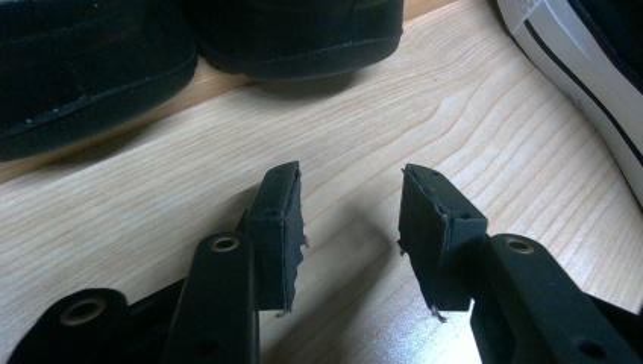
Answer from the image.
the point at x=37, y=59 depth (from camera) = 7.2 cm
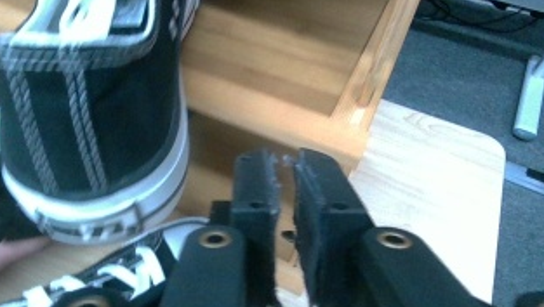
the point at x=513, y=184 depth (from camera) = 121.0 cm
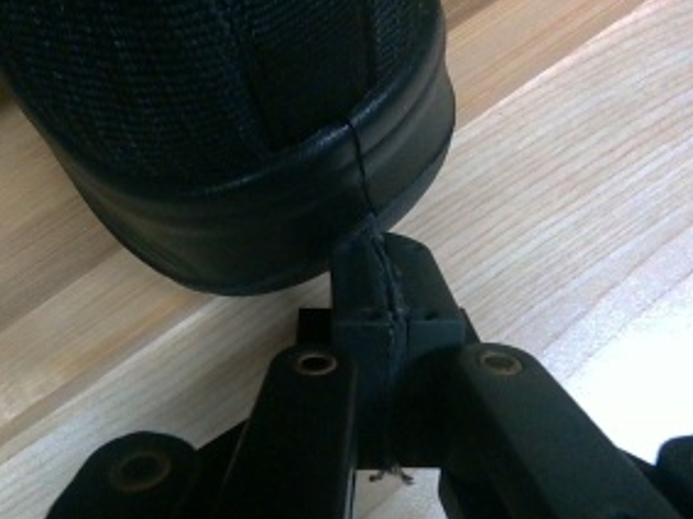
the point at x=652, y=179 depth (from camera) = 13.7 cm
